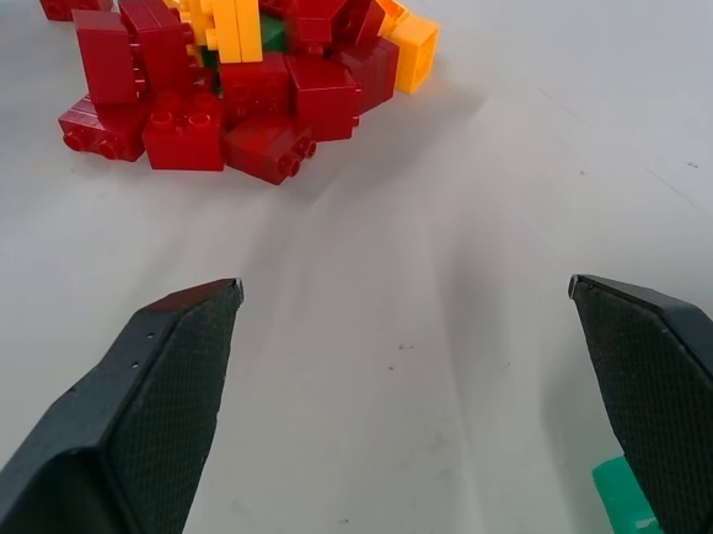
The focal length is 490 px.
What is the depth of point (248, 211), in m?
0.199
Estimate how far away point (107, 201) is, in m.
0.192
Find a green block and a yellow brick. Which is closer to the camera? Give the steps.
Green block: at (274, 42), depth: about 21.5 cm
Yellow brick: at (413, 33), depth: about 24.4 cm
Compare the depths: 21.5 < 24.4
Answer: green block
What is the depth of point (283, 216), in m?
0.200
